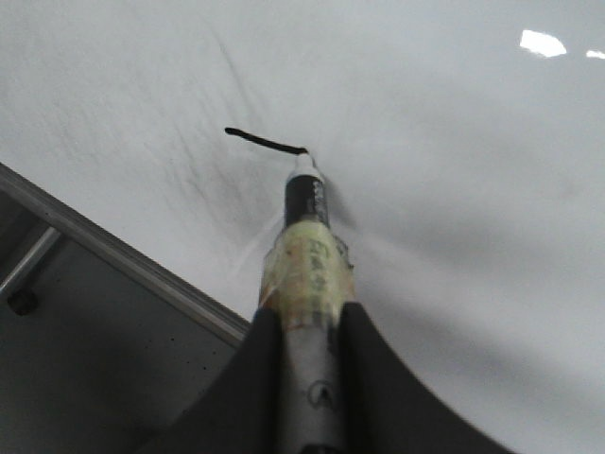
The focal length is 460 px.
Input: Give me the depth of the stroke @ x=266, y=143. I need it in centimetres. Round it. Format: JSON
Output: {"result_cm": 20}
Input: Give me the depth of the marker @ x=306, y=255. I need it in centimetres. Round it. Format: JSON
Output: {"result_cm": 13}
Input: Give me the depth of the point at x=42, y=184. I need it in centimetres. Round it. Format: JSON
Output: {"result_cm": 29}
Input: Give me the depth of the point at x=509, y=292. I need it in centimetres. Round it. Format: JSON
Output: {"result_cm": 17}
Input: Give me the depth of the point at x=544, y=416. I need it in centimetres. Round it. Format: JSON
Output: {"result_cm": 18}
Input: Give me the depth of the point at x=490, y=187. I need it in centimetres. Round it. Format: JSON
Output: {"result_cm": 16}
